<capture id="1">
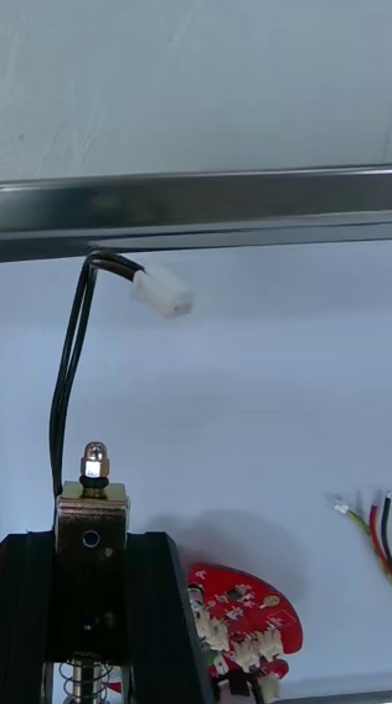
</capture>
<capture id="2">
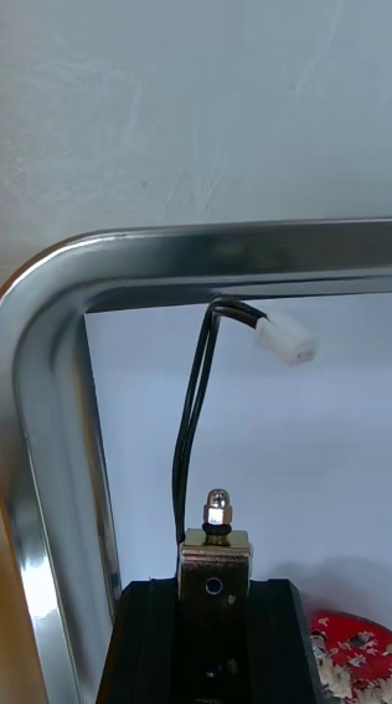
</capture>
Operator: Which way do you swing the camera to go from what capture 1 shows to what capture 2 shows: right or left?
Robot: Left
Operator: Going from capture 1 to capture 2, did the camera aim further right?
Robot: No
